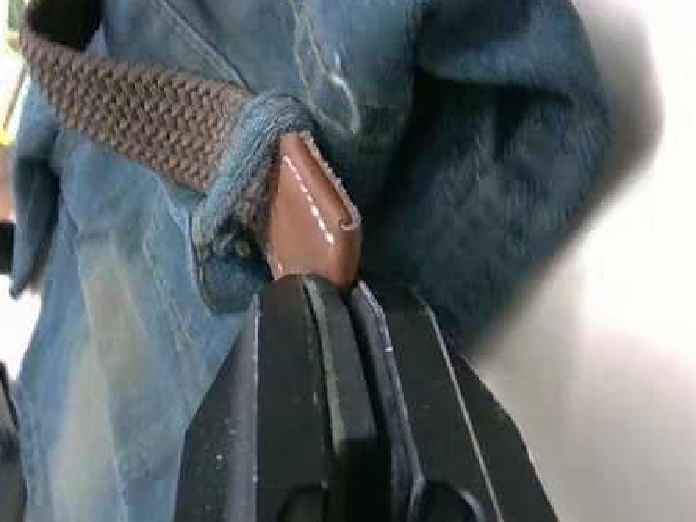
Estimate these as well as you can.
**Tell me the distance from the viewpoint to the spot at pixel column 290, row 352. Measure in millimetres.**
about 67 mm

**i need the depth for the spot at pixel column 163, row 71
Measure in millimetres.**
about 142 mm

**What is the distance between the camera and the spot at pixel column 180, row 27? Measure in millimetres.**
about 179 mm

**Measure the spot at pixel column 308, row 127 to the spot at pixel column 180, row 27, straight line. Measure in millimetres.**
about 100 mm

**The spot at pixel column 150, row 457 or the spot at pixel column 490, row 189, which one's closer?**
the spot at pixel column 490, row 189

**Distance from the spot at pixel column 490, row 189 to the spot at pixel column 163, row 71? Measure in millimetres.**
about 86 mm

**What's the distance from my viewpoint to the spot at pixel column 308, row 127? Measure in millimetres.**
about 102 mm

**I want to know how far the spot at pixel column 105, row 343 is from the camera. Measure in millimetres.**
about 255 mm

